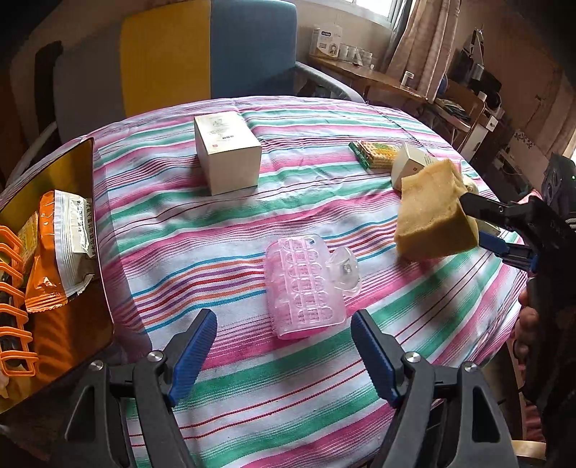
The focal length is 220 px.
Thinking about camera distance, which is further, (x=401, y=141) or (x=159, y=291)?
(x=401, y=141)

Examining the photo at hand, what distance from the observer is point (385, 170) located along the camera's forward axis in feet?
0.924

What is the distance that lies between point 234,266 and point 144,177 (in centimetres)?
17.0

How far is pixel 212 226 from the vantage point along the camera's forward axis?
0.603ft

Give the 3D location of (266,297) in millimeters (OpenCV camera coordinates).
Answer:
(-12, 33, 156)

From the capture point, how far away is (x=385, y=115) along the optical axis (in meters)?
0.430

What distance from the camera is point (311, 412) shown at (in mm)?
114

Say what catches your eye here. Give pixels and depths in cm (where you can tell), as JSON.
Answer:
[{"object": "snack pack", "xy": [371, 153], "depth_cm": 27.1}, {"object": "pink clear plastic case", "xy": [306, 284]}, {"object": "orange packet", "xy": [61, 248]}, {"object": "sponge", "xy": [436, 212], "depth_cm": 14.6}, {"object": "white box", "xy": [227, 151], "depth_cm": 17.7}]

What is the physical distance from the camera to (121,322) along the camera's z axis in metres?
0.093

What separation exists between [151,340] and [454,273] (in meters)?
0.291

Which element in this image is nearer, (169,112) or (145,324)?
(145,324)

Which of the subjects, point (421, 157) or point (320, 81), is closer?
point (421, 157)

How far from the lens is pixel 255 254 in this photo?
0.175 m

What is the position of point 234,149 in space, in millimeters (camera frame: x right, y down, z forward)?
(-43, -91, 178)

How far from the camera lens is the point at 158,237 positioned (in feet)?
0.564

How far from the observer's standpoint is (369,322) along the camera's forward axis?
0.310ft

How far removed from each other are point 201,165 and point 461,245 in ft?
0.883

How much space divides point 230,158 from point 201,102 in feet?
0.951
